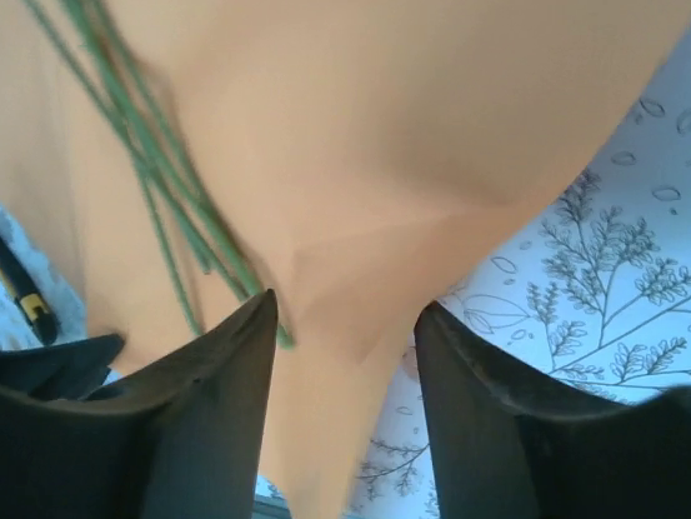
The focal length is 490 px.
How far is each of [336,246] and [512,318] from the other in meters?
0.079

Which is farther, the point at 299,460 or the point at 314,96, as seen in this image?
the point at 299,460

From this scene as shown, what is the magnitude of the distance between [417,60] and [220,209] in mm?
139

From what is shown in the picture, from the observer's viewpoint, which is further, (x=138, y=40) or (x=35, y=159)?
(x=35, y=159)

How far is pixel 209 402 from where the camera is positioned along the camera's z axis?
3.21 inches

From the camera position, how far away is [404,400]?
0.238 metres

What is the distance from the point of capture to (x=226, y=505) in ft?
0.308

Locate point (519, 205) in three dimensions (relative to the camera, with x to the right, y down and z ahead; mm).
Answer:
(59, -18, 167)

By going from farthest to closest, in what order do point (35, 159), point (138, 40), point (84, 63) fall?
point (35, 159)
point (84, 63)
point (138, 40)

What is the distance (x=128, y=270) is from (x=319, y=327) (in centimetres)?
17.0

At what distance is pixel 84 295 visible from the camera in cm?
40.7

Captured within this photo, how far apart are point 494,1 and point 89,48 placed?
231 millimetres

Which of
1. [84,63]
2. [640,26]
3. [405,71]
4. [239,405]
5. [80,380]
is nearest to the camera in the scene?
[239,405]

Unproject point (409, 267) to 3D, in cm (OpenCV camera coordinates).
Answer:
(2.6, 0.3, 20.0)

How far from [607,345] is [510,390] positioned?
0.112 m

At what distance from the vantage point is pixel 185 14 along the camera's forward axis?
22.2 cm

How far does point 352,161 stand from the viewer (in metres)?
0.197

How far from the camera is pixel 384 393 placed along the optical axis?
24.4cm

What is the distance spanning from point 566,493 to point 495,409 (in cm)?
1.6

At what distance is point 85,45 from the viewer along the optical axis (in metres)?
0.274

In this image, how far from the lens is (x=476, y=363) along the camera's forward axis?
93 millimetres

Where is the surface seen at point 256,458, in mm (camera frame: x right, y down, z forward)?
(-22, 49, 122)
